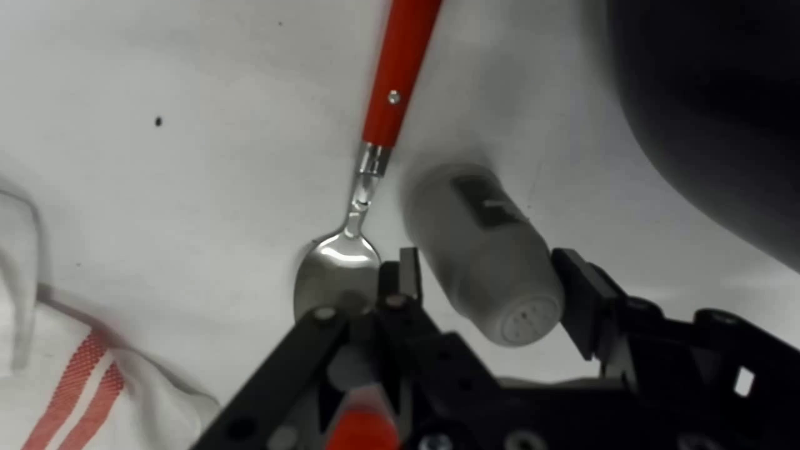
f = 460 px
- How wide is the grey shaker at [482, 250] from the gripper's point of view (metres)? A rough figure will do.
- 0.04 metres
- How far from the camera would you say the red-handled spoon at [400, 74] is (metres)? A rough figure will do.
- 0.16 metres
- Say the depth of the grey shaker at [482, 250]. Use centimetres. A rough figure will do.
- 15 centimetres
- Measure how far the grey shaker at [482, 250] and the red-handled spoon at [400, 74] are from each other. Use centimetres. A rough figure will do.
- 7 centimetres
